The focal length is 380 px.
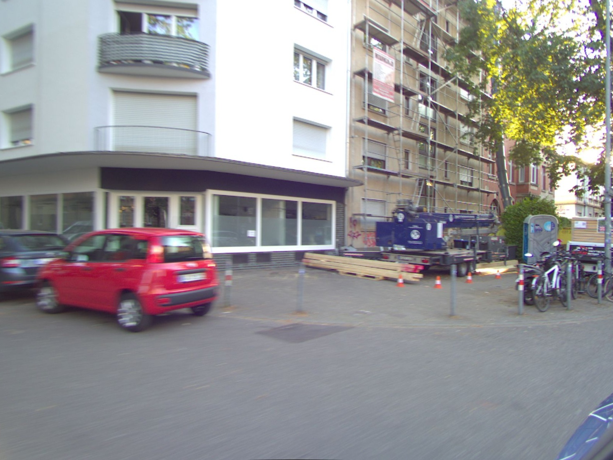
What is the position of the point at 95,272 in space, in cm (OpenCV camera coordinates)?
(-339, 66, 604)

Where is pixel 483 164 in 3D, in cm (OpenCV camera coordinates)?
(1217, -434, 2641)

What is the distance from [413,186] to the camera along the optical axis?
67.2ft

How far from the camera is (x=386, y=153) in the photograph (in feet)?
62.3

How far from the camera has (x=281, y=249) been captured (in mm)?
14333

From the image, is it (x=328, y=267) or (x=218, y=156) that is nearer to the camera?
(x=218, y=156)

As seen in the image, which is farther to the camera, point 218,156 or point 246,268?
point 246,268

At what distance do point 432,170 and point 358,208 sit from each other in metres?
6.96

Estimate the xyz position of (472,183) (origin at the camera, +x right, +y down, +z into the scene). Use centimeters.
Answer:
(1111, -300, 2565)

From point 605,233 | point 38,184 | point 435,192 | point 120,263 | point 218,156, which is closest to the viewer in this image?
point 120,263

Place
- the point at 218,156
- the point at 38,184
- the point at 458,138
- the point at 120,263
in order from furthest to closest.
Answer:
the point at 458,138
the point at 38,184
the point at 218,156
the point at 120,263

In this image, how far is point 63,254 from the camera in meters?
6.38

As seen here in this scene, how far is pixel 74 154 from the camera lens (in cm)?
1011

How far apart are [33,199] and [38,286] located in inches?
342

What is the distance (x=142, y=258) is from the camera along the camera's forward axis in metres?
5.70

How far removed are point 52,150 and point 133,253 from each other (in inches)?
337

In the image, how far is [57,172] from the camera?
12.7 metres

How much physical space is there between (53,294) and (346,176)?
12.2 metres

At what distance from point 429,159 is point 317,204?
6445mm

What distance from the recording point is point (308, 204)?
1817 centimetres

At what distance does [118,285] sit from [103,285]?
0.37 metres

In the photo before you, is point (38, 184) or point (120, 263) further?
point (38, 184)

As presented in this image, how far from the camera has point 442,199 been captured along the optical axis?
74.2ft
